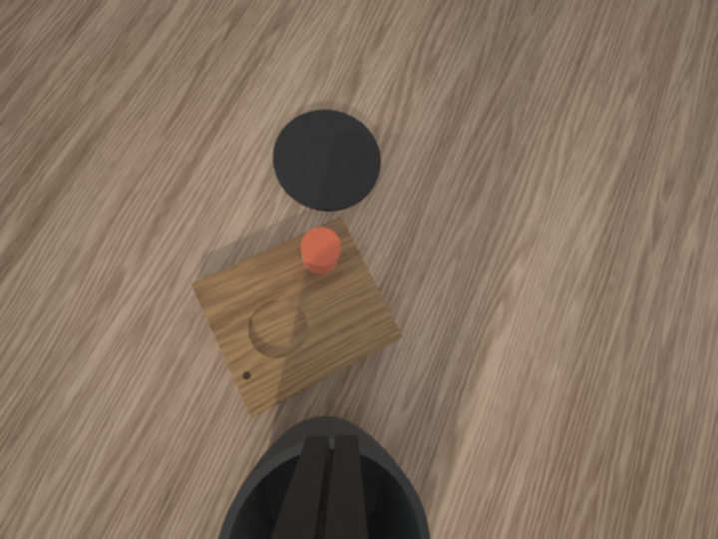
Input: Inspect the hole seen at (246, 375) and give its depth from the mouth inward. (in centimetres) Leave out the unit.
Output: 0.4
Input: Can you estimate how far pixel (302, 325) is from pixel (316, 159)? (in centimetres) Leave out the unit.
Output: 13.0
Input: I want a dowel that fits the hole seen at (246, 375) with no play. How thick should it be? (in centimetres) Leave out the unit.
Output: 0.5
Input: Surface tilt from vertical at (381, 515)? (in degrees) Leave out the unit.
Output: 7
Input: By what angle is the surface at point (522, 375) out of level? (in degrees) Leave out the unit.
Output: 0
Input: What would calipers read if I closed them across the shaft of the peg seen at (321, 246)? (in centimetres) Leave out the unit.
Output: 2.6
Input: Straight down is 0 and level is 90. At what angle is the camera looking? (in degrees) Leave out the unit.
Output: 12
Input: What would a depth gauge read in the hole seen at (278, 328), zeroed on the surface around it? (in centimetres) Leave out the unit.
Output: 0.4
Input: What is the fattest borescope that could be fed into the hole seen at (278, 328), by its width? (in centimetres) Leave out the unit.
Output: 4.1
